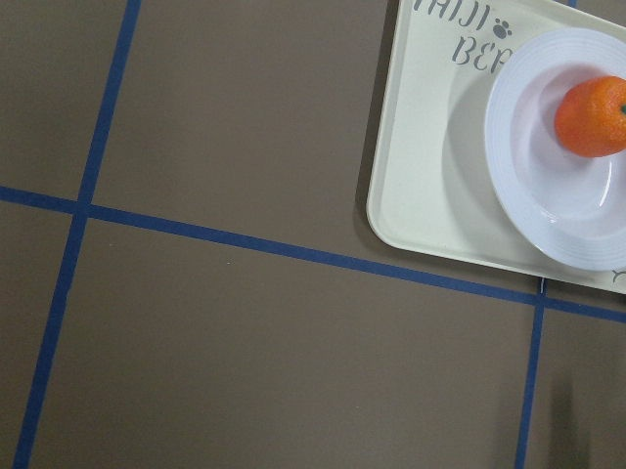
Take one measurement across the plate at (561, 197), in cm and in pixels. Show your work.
True size ≈ 20.7 cm
Opposite edges: (555, 30), (555, 259)
Size in pixels = 259 - 30 = 229 px
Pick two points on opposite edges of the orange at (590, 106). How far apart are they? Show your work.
True size ≈ 6.7 cm
Opposite edges: (590, 80), (590, 156)
Size in pixels = 156 - 80 = 76 px
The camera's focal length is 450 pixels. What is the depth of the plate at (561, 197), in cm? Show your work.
Distance = focal length · true size / size in pixels = 450 · 20.7 / 229 = 40.7 cm
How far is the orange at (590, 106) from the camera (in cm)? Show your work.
Distance = focal length · true size / size in pixels = 450 · 6.7 / 76 = 39.7 cm
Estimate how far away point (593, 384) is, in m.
0.43
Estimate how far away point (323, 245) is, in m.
0.38
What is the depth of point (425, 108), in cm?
40.3
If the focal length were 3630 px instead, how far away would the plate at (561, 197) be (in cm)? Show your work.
Distance = focal length · true size / size in pixels = 3630 · 20.7 / 229 = 328.1 cm
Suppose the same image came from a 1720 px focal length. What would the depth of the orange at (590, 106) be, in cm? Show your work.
Distance = focal length · true size / size in pixels = 1720 · 6.7 / 76 = 151.6 cm
